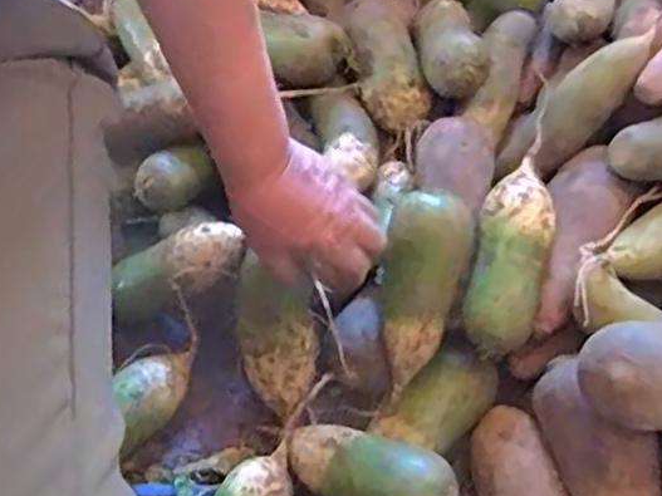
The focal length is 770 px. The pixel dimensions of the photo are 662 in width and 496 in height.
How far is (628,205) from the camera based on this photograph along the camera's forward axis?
0.644 m

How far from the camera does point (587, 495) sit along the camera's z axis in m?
0.583

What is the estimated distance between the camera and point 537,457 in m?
0.595

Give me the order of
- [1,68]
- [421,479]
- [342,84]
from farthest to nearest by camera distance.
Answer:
1. [342,84]
2. [421,479]
3. [1,68]

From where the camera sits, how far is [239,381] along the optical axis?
64.5 centimetres

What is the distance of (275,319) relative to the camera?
0.588 metres

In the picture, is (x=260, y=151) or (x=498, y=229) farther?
(x=498, y=229)

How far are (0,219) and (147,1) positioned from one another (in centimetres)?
17.2

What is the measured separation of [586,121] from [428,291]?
216 mm

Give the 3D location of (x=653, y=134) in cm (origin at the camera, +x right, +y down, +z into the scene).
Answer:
(24.9, -8.8, 61.3)

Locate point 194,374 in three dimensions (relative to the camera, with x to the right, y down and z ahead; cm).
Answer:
(-11.7, 10.8, 65.0)

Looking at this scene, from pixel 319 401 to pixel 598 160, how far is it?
311 millimetres

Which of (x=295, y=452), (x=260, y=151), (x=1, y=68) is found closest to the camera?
(x=1, y=68)

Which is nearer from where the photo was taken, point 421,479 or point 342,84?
point 421,479

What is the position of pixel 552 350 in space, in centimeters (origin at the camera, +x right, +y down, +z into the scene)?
(17.5, 8.2, 62.6)

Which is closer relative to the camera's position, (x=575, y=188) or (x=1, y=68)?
(x=1, y=68)

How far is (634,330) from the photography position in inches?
20.46

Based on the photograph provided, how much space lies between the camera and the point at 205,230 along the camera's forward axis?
2.047ft

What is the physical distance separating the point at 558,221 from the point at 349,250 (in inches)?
7.88

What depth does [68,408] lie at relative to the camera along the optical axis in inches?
9.45

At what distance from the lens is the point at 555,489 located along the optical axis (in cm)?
59.0

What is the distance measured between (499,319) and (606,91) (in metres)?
0.224

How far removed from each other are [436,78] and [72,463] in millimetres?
542
